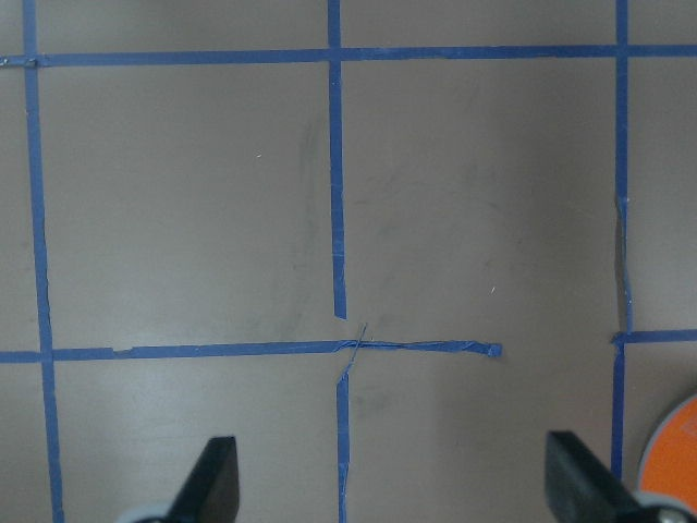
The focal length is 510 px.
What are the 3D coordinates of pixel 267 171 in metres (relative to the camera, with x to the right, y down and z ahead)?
(-0.068, -0.073, 0.412)

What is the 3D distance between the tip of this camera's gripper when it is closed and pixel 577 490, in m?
0.057

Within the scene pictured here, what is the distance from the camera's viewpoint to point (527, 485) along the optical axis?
437 millimetres

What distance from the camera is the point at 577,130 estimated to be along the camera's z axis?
1.360 ft

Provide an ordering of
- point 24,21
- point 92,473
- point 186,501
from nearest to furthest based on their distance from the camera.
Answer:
point 186,501
point 24,21
point 92,473

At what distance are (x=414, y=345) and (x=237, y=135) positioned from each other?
0.225m

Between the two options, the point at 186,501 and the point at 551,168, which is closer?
the point at 186,501

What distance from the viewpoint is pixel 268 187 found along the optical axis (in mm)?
413

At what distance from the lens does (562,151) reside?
41.6cm

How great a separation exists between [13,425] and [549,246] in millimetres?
472

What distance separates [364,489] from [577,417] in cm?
19.3

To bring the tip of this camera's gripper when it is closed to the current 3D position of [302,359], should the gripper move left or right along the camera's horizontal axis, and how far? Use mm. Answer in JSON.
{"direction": "left", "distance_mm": 52}

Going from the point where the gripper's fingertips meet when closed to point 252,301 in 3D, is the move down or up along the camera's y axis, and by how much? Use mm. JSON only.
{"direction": "up", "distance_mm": 25}

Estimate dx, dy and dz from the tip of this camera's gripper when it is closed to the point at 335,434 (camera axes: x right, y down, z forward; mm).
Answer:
(-24, 89, 270)

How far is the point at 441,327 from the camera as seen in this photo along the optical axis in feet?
1.393

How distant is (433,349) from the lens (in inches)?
16.77

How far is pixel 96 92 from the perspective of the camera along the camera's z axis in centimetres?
40.3

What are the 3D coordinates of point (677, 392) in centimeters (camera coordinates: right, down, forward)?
(28.2, 11.3, 43.4)

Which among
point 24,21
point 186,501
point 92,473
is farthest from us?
point 92,473

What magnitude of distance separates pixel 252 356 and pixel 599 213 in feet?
1.026

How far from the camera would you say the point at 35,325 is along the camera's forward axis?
417mm

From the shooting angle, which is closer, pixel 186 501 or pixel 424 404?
pixel 186 501

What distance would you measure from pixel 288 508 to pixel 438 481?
131 mm

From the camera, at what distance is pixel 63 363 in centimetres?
42.0

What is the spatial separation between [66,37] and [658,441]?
0.584 metres

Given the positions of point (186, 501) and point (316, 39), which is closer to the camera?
point (186, 501)

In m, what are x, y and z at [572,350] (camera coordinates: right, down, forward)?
(0.187, 0.075, 0.429)
